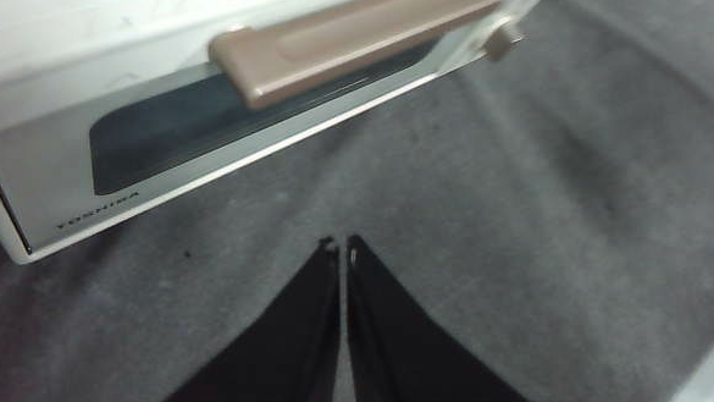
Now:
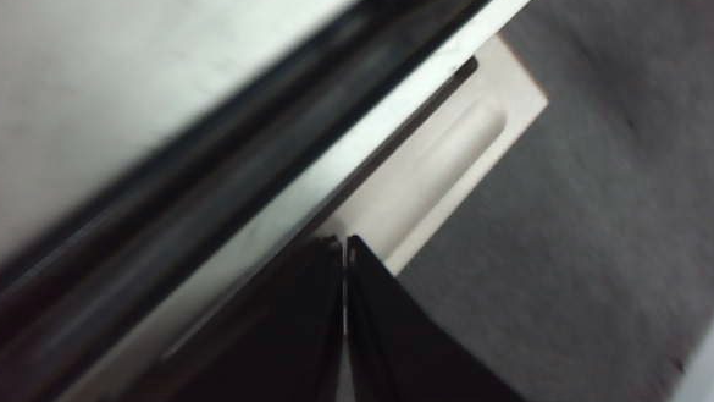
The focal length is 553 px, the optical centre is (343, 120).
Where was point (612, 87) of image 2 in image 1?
[595, 175]
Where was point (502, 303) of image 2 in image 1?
[485, 321]
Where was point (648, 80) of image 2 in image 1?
[626, 177]
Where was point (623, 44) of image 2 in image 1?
[606, 146]
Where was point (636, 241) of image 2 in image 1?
[608, 303]
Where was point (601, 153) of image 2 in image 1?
[582, 223]
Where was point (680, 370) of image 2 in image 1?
out of view
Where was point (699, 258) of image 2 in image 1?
[665, 333]
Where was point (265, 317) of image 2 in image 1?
on the gripper
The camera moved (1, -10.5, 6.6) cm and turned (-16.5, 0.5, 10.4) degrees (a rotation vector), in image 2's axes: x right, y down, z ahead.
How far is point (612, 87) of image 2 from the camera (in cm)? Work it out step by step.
Match in image 1: (595, 175)
Lens distortion: small
With the camera's turn undone = (595, 175) rotated by (16.5, -0.5, -10.4) degrees = (587, -32)
Shift in y = -32 − 87 = -119 px
Pixels from centre = -32 − 120 = -152 px
Depth = (focal length × move down − pixels from centre × move ahead) ÷ shift = (553 × (-10.5) − (-152) × 6.6) ÷ (-119) = (-5806.5 − (-1003.2)) ÷ (-119) = -4803.3 ÷ (-119) = 40.4 cm
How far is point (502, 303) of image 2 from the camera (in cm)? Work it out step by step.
Match in image 1: (485, 321)
Lens distortion: small
With the camera's turn undone = (485, 321) rotated by (16.5, -0.5, -10.4) degrees = (491, 128)
Shift in y = 128 − 303 = -175 px
Pixels from centre = 128 − 120 = 8 px
Depth = (focal length × move down − pixels from centre × move ahead) ÷ shift = (553 × (-10.5) − 8 × 6.6) ÷ (-175) = (-5806.5 − 52.8) ÷ (-175) = -5859.3 ÷ (-175) = 33.5 cm
